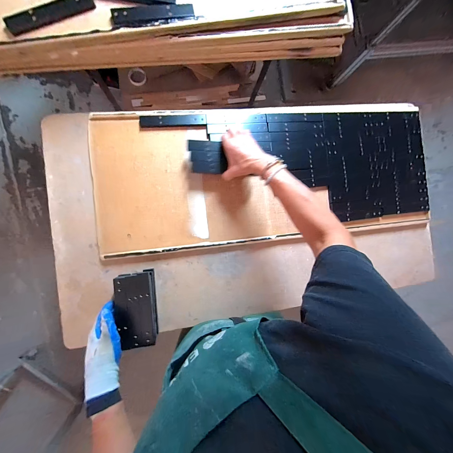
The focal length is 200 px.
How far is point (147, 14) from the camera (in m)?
0.440
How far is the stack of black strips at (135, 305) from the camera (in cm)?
53.4
